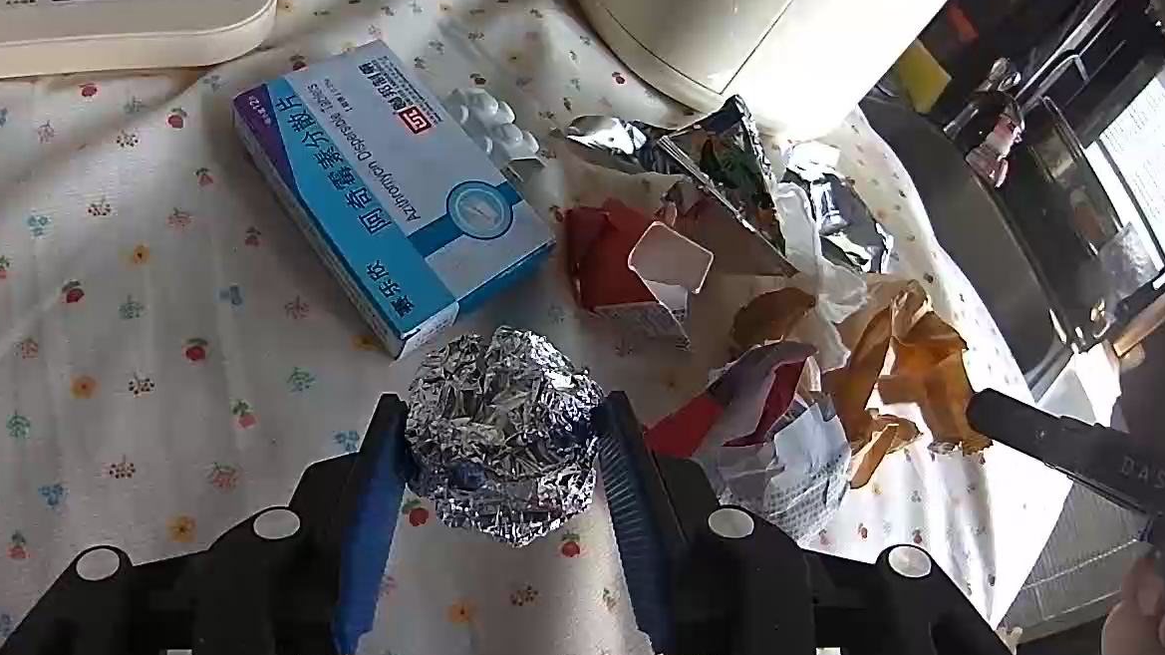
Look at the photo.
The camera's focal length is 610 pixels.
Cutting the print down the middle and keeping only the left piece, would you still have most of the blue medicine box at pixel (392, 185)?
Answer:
yes
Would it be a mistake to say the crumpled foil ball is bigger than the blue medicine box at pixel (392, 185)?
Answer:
yes
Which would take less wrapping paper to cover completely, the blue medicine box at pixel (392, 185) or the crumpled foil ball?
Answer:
the crumpled foil ball
